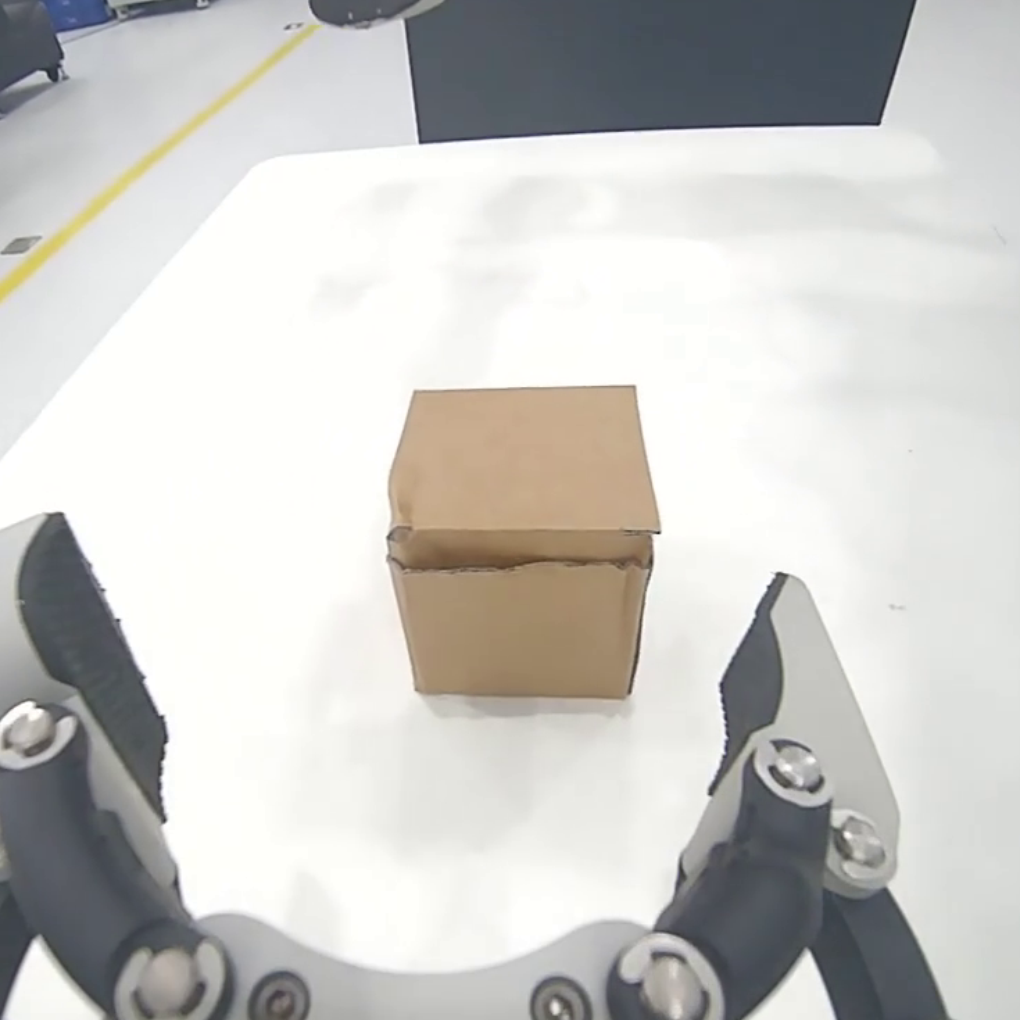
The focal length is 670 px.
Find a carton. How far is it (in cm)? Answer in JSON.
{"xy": [523, 621], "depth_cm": 21.7}
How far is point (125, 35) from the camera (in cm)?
464.6
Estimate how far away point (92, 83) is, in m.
3.79
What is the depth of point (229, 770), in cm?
24.9
